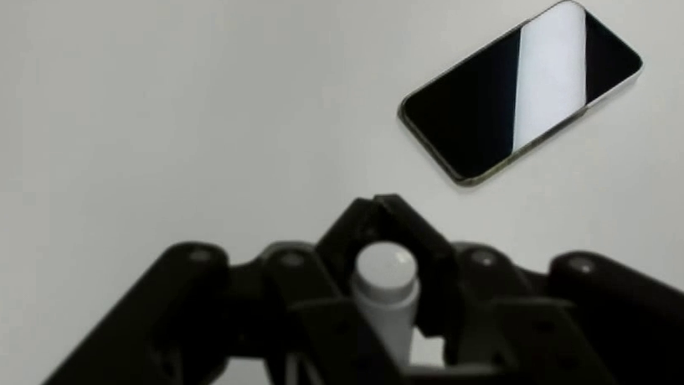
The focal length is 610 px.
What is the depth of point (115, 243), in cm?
40.8
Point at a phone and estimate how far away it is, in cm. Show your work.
Position in the image: (522, 88)
Opposite edges: (427, 150), (609, 30)
Size in the image = √((609 − 427)² + (150 − 30)²) = 218 px
Real size ≈ 15.0 cm
Depth = focal length × real size ÷ size in the image = 610 × 15.0 ÷ 218 = 42.0 cm
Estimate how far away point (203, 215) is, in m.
0.41
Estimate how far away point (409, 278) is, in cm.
12.2
